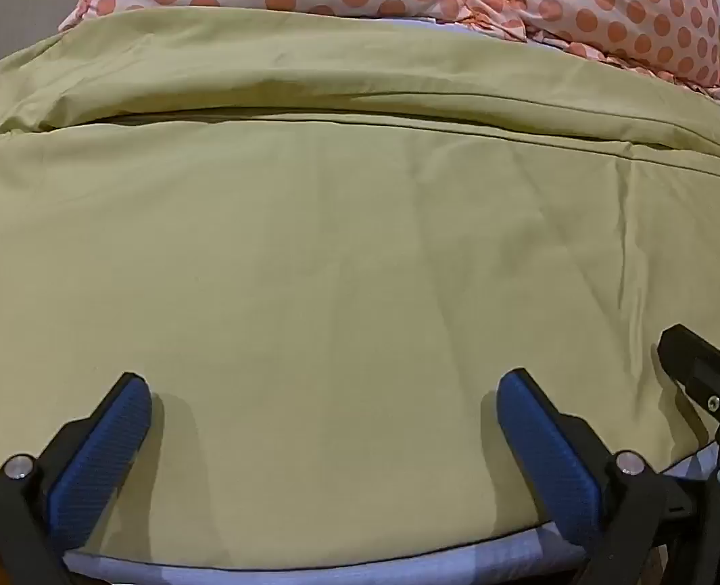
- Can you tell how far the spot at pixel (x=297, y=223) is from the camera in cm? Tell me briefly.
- It's roughly 15.5cm from the lens.
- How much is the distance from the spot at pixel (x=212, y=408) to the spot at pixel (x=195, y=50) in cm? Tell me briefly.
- approx 29.3cm
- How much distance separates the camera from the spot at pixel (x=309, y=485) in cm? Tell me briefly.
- Roughly 9.7cm from the viewpoint.
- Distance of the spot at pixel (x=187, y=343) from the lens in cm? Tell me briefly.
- 12.1cm from the camera.
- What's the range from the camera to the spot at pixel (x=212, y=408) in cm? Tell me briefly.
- I'd say 10.8cm.
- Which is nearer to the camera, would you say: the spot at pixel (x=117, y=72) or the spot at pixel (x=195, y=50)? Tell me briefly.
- The spot at pixel (x=117, y=72).
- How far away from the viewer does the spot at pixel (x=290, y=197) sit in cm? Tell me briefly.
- Its depth is about 16.4cm.
